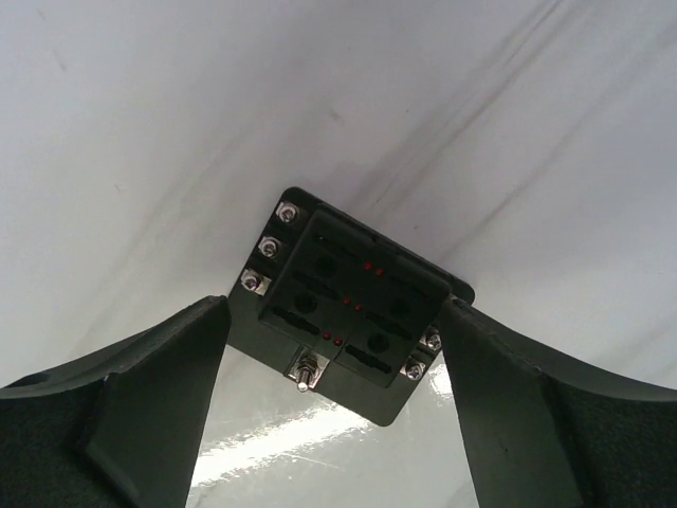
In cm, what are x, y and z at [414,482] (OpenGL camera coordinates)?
(3.3, -10.1, -18.5)

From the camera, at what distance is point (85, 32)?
15.5 centimetres

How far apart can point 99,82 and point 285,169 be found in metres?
0.079

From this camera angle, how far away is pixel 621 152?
15.4 cm

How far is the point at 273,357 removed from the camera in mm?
169

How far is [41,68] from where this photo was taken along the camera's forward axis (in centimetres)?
15.9

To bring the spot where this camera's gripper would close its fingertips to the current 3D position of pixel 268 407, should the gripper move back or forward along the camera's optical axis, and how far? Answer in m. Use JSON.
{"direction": "forward", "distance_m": 0.033}

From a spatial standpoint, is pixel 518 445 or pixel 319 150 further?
pixel 319 150

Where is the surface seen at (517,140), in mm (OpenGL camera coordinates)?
(66, 44, -155)

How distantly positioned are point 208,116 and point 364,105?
60 millimetres

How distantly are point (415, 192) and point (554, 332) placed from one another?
0.268ft

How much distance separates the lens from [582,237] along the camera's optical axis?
6.33 inches

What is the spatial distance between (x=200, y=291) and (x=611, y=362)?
0.173 metres

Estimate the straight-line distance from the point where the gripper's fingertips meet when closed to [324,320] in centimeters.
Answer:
1.2

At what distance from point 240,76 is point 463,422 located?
14.3cm

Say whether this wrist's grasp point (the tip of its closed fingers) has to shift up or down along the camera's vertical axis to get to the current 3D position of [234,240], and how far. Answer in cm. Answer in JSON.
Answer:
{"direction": "up", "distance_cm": 2.4}

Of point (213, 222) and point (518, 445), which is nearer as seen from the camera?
point (518, 445)

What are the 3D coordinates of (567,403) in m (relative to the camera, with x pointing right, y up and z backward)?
(0.037, -0.024, -0.068)

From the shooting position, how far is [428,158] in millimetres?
158

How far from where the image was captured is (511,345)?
0.097 metres

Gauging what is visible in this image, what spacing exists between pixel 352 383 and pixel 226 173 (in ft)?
0.321

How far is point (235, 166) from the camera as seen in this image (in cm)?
16.2

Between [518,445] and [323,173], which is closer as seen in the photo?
[518,445]

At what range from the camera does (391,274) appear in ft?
0.503

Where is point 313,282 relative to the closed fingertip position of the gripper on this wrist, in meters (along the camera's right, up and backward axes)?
(-0.005, 0.009, -0.007)
